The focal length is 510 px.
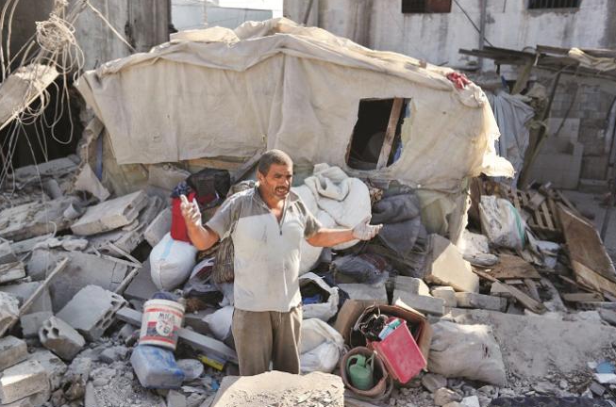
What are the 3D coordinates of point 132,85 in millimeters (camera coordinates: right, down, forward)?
(-2288, -1544, 6668)

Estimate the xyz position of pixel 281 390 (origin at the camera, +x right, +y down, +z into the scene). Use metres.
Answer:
(-0.15, 1.06, 2.89)

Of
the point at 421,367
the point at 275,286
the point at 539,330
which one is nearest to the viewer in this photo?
the point at 275,286

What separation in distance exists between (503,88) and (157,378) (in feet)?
33.3

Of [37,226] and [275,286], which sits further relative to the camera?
[37,226]

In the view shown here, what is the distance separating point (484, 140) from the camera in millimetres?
5912

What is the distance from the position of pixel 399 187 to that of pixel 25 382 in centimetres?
424

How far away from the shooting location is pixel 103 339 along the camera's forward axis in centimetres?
457

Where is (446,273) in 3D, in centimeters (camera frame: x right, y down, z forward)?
(153, 78, 563)

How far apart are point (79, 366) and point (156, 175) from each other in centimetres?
327

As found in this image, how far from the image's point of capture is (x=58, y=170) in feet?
30.9

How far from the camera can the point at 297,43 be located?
6043 millimetres

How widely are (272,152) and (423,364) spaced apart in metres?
2.15

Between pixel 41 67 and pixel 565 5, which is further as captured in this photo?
pixel 565 5

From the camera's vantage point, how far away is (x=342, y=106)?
6.14 metres

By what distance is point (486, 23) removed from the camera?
14.0 metres

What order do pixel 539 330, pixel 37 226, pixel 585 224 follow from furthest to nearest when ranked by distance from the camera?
pixel 585 224, pixel 37 226, pixel 539 330

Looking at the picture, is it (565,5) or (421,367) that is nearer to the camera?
(421,367)

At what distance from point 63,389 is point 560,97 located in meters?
14.1

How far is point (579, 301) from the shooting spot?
5760 mm

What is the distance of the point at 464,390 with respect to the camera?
417cm

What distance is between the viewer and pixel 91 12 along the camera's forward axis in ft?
34.7

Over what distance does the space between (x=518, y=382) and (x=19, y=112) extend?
6250mm
